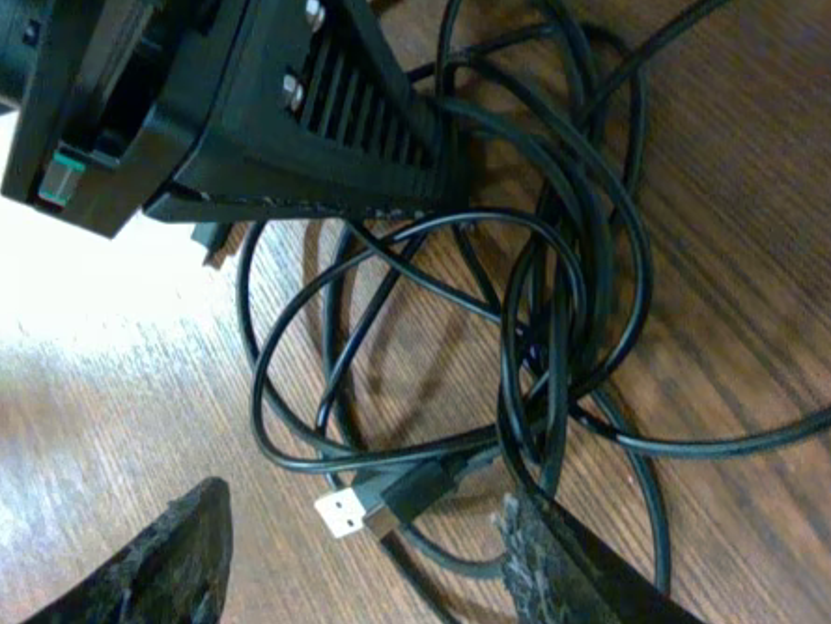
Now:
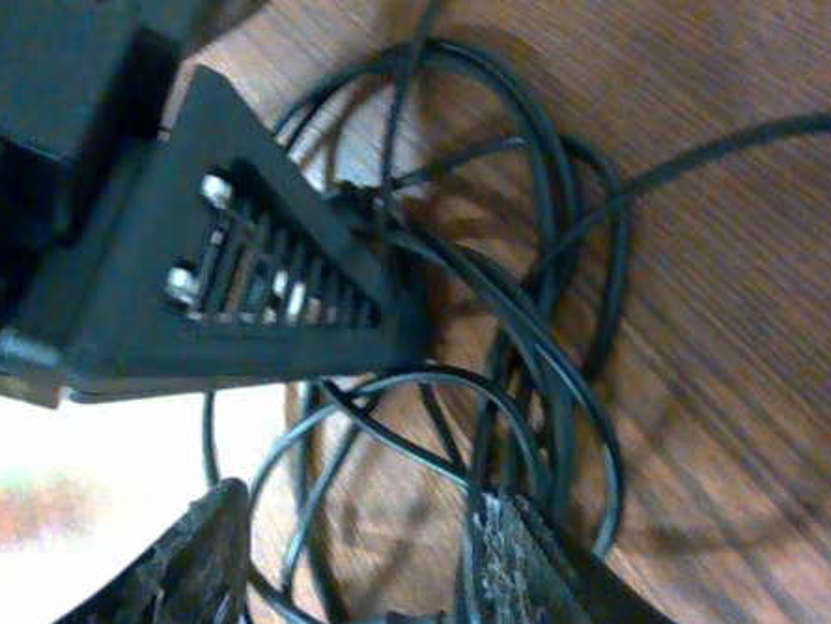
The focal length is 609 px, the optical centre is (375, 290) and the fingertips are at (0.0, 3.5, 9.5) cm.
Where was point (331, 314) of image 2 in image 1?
[391, 152]
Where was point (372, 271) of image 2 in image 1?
[428, 120]
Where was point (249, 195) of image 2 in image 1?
[329, 33]
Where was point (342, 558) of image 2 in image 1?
[368, 406]
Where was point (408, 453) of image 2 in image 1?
[442, 292]
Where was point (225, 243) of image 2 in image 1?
[312, 68]
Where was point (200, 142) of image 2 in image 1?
out of view
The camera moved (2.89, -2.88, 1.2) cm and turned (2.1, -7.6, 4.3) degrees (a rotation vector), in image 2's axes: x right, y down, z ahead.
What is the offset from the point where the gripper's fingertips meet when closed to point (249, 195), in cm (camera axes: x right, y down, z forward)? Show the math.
Match in image 1: (329, 33)
Lens distortion: small
With the camera's turn undone = (329, 33) rotated by (-2.1, 7.6, -4.3) degrees = (392, 61)
Parallax in x = 392 − 249 = 143 px
Pixels from centre = 392 − 375 = 17 px
Depth = (focal length × move right − pixels from centre × move ahead) / parallax = (609 × 2.89 − 17 × 1.2) / 143 = (1760.01 − 20.4) / 143 = 1739.61 / 143 = 12.2 cm
Right of the camera = (x − centre x) × depth / focal length = (249 − 375) × 12.2 / 609 = -2.5 cm
Down from the camera = (y − centre y) × depth / focal length = (195 − 290) × 12.2 / 609 = -1.9 cm
From the fingertips = (right, down, depth) − fingertips = (-2.5, -1.9, 12.2) − (0.0, 3.5, 9.5) = (-2.5, -5.4, 2.7) cm
Between the fingers? no
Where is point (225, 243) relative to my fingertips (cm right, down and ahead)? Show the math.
Match in image 1: (312, 68)
Lens distortion: small
With the camera's turn undone = (312, 68) rotated by (-2.1, 7.6, -4.3) degrees = (378, 97)
Parallax in x = 378 − 225 = 153 px
Pixels from centre = 378 − 375 = 3 px
Depth = (focal length × move right − pixels from centre × move ahead) / parallax = (609 × 2.89 − 3 × 1.2) / 153 = (1760.01 − 3.6) / 153 = 1756.41 / 153 = 11.5 cm
Right of the camera = (x − centre x) × depth / focal length = (225 − 375) × 11.5 / 609 = -2.8 cm
Down from the camera = (y − centre y) × depth / focal length = (243 − 290) × 11.5 / 609 = -0.9 cm
From the fingertips = (right, down, depth) − fingertips = (-2.8, -0.9, 11.5) − (0.0, 3.5, 9.5) = (-2.8, -4.4, 2.0) cm
Between the fingers? no
